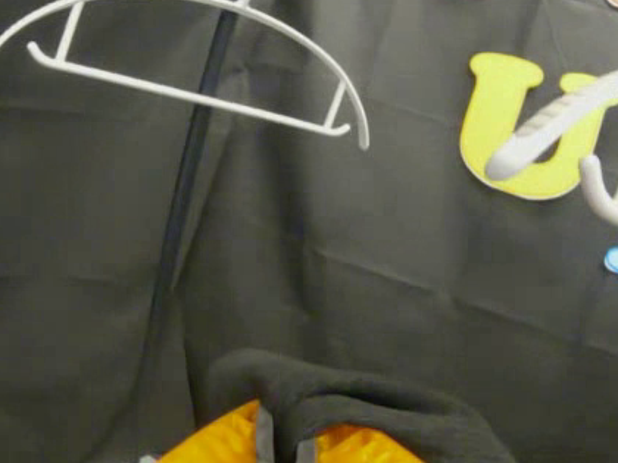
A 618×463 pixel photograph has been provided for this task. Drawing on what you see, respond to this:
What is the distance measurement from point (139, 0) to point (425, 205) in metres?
0.763

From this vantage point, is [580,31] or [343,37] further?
[343,37]

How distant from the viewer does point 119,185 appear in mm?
933

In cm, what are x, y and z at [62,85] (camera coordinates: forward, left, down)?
(73.9, 45.6, -29.3)

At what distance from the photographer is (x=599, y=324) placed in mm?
786

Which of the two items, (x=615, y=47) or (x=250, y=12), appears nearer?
(x=250, y=12)

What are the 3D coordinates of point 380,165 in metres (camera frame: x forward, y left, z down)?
(0.996, -0.156, -0.159)

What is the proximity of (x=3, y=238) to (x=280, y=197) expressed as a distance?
617mm

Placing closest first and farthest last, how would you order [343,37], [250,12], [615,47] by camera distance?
[250,12] < [615,47] < [343,37]

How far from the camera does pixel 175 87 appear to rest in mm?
949

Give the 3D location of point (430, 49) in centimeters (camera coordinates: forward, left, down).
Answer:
(96.4, -28.4, -46.0)

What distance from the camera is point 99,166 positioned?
875 mm

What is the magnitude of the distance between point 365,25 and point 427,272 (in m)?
0.669

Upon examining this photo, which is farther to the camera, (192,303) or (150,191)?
(192,303)

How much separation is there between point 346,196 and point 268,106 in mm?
315

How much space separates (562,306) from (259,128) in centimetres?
82.2

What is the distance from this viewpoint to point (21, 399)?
887 millimetres

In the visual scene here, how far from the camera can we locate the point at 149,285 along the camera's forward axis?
1091mm

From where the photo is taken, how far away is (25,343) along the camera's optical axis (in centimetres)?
86.9

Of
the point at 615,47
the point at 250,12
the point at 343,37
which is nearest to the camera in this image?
the point at 250,12

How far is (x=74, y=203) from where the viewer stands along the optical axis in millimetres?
861

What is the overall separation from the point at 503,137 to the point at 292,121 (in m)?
0.610

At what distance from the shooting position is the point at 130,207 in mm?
977
